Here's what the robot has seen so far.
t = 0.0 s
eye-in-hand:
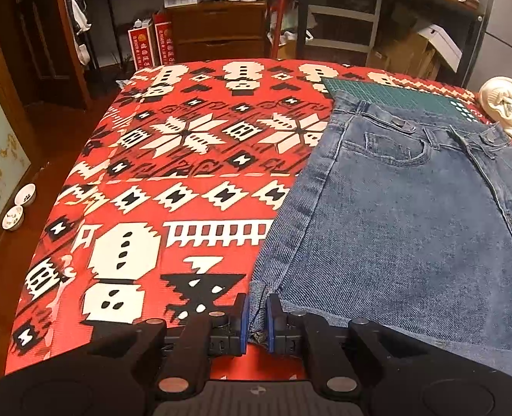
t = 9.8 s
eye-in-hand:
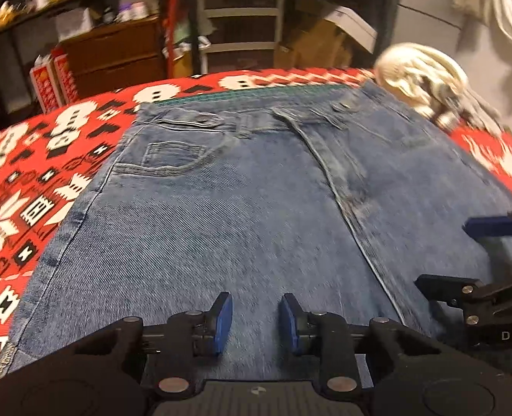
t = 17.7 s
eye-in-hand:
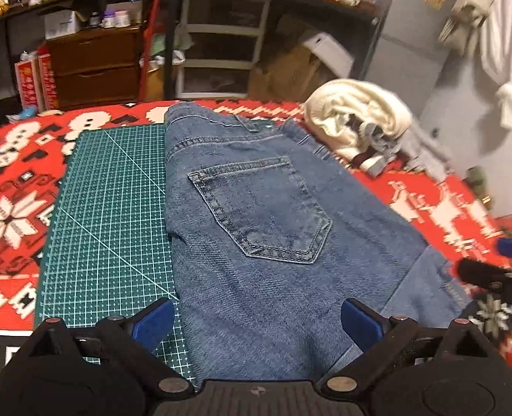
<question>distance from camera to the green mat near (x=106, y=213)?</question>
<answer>roughly 26 centimeters</answer>
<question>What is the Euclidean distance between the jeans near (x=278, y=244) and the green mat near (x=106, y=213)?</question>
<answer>roughly 17 centimeters</answer>
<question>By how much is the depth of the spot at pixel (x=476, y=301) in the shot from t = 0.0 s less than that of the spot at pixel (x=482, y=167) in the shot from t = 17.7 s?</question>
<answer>99 centimeters</answer>
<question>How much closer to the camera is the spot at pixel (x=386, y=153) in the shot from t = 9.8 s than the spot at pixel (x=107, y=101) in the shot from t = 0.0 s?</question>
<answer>119 centimeters</answer>
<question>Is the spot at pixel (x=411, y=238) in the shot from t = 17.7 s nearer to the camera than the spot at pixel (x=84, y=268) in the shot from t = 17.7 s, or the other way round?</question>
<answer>the spot at pixel (x=84, y=268) in the shot from t = 17.7 s</answer>
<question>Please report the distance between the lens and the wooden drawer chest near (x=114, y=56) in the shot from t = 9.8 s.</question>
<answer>roughly 113 centimeters</answer>
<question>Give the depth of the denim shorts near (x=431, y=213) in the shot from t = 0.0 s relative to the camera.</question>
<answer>roughly 23 centimeters</answer>
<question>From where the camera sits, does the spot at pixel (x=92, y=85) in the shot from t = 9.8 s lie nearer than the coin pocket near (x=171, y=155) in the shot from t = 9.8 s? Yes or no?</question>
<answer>no</answer>
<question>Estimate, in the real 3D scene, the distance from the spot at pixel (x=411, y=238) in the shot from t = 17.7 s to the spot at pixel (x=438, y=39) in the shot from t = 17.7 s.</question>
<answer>roughly 147 centimeters</answer>
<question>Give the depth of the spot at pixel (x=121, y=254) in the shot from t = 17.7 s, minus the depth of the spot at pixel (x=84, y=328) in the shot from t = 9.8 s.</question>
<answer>8 centimeters</answer>
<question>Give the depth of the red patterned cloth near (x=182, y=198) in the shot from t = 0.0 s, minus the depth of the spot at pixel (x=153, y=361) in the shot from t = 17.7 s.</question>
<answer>18 centimeters</answer>
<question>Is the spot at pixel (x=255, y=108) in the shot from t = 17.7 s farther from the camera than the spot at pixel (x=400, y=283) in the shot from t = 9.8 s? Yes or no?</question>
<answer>yes</answer>
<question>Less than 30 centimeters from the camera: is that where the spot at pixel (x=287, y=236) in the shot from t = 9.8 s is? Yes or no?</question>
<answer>yes</answer>
